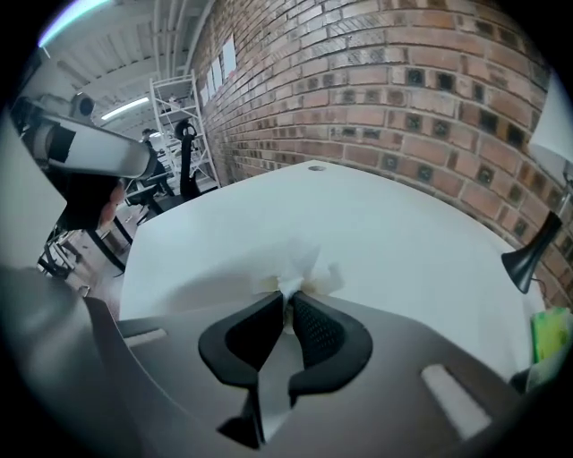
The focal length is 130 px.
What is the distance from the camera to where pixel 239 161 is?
1057 millimetres

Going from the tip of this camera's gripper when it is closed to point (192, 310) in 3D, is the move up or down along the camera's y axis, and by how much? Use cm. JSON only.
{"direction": "down", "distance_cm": 3.8}

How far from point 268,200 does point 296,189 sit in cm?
7.3

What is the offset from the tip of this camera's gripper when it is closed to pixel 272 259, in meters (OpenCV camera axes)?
(-0.010, -0.015, 0.040)

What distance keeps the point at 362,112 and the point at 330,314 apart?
475 millimetres

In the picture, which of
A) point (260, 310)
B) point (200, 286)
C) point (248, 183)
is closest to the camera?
point (260, 310)

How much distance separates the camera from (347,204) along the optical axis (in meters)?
0.227

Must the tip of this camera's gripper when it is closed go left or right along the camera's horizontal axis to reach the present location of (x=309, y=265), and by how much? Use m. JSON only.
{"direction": "right", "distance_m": 0.030}

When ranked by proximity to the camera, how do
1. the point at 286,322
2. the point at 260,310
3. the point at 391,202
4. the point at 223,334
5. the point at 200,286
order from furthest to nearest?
1. the point at 391,202
2. the point at 200,286
3. the point at 286,322
4. the point at 260,310
5. the point at 223,334

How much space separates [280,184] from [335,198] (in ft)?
0.437

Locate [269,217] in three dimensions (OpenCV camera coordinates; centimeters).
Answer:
(-2.9, -1.2, 20.9)

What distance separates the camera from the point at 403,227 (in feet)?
0.555

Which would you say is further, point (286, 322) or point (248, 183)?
point (248, 183)

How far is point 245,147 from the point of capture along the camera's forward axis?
0.871 meters

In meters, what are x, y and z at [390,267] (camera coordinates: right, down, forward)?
(0.113, 0.046, 0.124)

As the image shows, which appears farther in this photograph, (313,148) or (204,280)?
(313,148)

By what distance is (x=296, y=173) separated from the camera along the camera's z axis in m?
0.366

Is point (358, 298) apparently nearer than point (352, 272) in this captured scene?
Yes

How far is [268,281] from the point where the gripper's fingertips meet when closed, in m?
0.025

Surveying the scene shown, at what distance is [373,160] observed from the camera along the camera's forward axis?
0.339 metres

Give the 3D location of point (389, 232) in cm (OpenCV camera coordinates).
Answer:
(14.4, 0.9, 16.5)

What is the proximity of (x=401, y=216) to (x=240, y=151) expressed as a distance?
1.122 meters

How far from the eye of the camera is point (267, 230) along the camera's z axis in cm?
18.6

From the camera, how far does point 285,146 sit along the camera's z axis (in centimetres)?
58.9

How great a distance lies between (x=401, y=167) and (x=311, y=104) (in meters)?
0.374

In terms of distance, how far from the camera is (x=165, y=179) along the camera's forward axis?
110.5 cm

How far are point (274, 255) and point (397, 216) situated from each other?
211 mm
